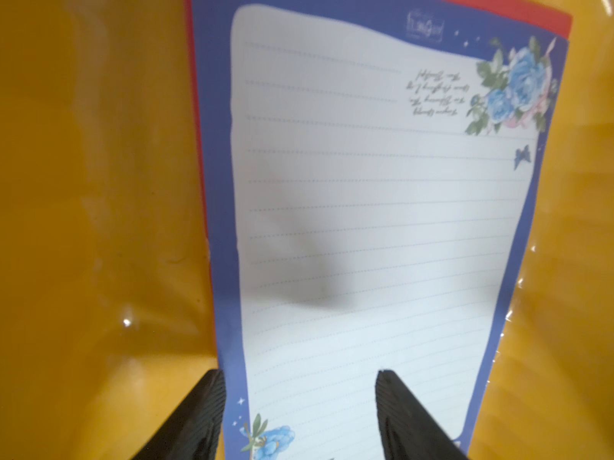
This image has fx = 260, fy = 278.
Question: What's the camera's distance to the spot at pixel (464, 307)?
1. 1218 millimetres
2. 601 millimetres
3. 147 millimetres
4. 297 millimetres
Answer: 3

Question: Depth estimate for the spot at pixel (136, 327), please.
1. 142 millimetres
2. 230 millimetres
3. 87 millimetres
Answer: 3

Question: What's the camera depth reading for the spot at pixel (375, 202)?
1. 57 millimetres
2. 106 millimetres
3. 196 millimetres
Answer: 2

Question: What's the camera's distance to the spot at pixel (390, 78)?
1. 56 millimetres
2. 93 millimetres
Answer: 2

